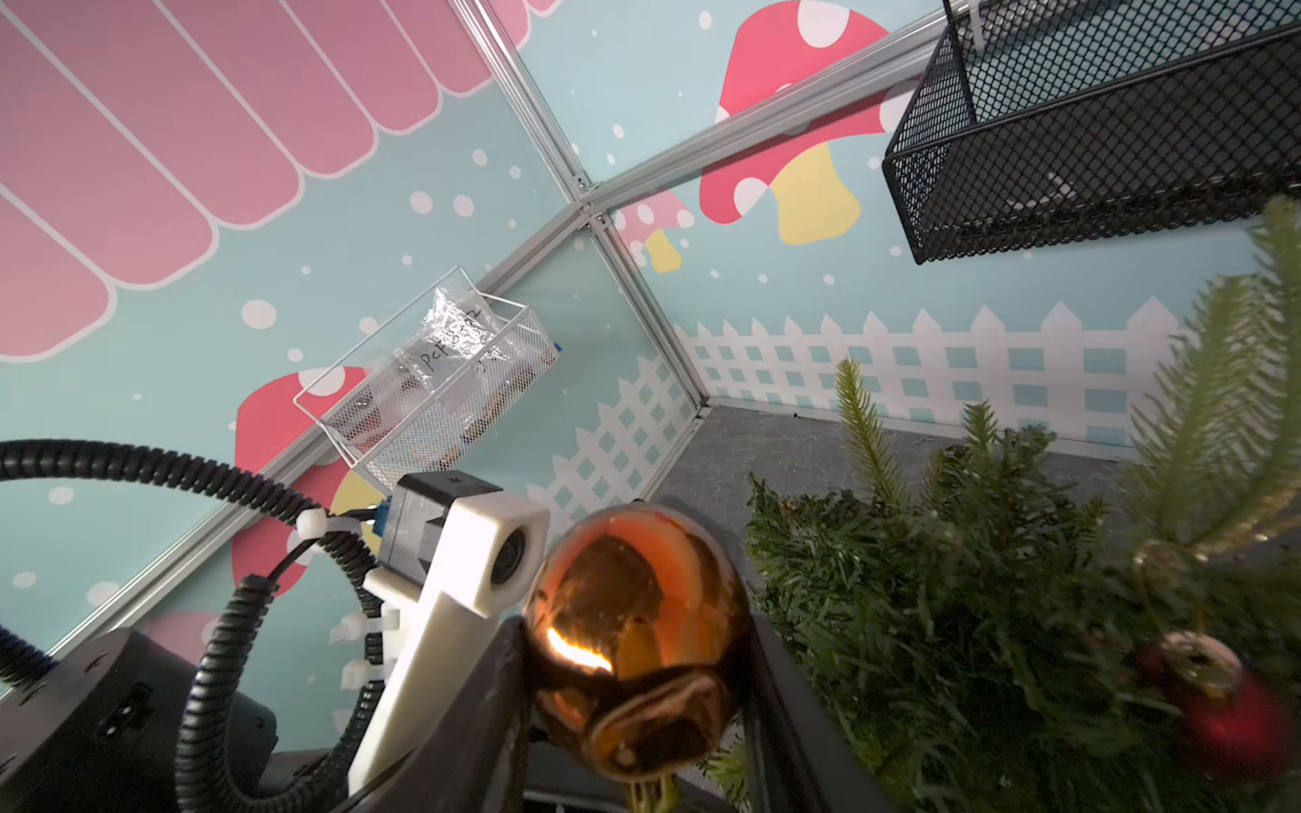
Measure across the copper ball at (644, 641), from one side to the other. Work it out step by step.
Physical size: about 3.8 cm
Edges: (536, 656), (748, 627)
Size in pixels = sqrt((748 - 536)^2 + (656 - 627)^2) = 214 px
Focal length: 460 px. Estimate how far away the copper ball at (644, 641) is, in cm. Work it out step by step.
Depth = focal length * physical size / size in pixels = 460 * 3.8 / 214 = 8.2 cm
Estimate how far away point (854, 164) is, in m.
0.486
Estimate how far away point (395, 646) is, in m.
0.152
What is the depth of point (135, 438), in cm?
48.4
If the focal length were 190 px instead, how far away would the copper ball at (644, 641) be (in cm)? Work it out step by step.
Depth = focal length * physical size / size in pixels = 190 * 3.8 / 214 = 3.4 cm
